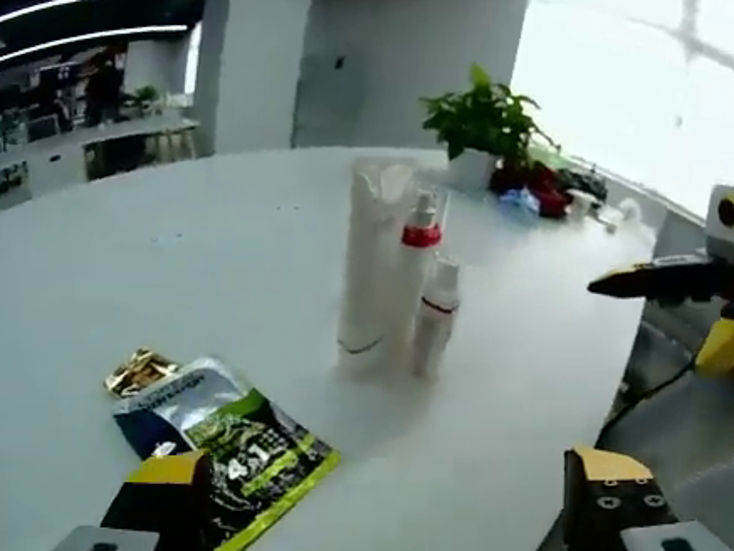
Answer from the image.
Question: Depth estimate for the sachet at (227, 454), please. In cm, please. A rough figure will do.
Answer: 22 centimeters.

Question: What distance is the spot at pixel (370, 141) from the camera at? In cm, please. A rough figure will do.
Answer: 296 centimeters.

Question: Looking at this photo, what's the depth of the tall tube at (367, 252)? In cm, please. A rough figure will do.
Answer: 25 centimeters.

Question: Distance of the spot at pixel (180, 194) from the lens? In cm, please. A rough figure will do.
Answer: 69 centimeters.

Question: Do you think the spot at pixel (242, 484) or the spot at pixel (462, 356) is closer to the camera?
Answer: The spot at pixel (242, 484).

Question: Camera distance of the spot at pixel (321, 528)? In cm, please. A rough figure will do.
Answer: 18 centimeters.

